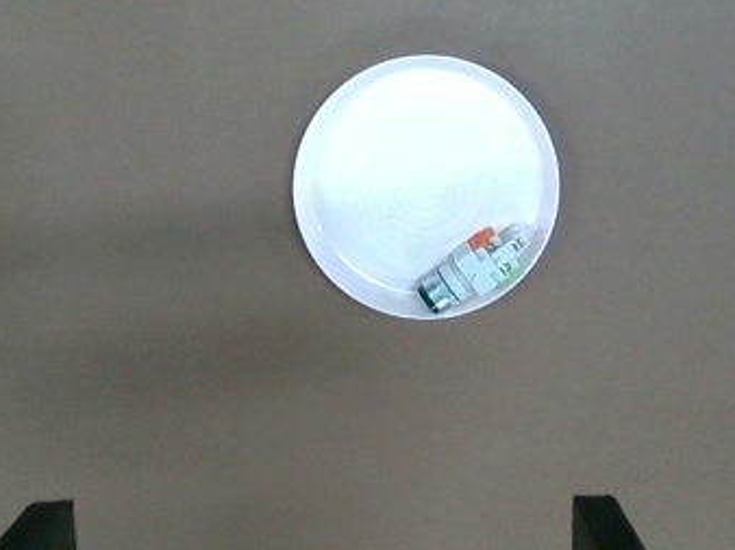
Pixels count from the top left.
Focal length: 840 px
How far into the scene is the white plate seen at (399,172), counting from the camera? (in cm)
Answer:
59.3 cm
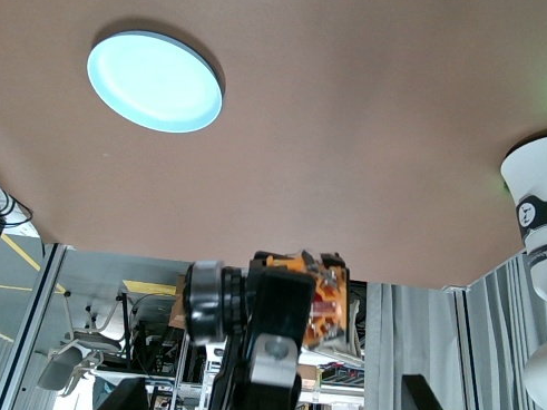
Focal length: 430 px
How far into the scene is the switch seen at (326,302), counting from the camera? (in cm)
Answer:
34.6 cm
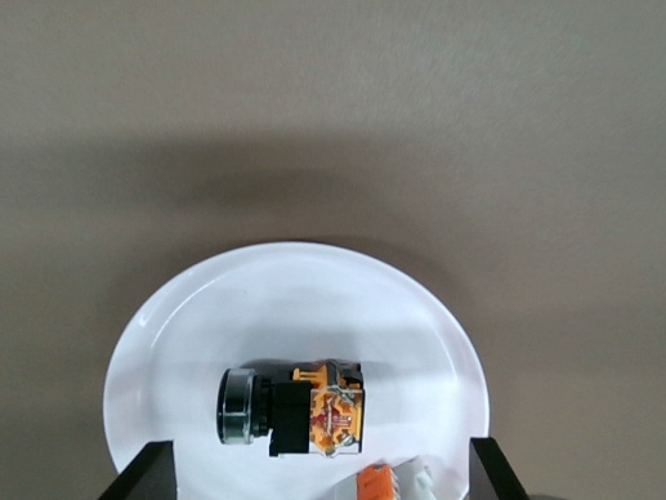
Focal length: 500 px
How far into the scene is the orange switch seen at (294,409), counting from the camera? (in cm)
Answer:
22.6 cm
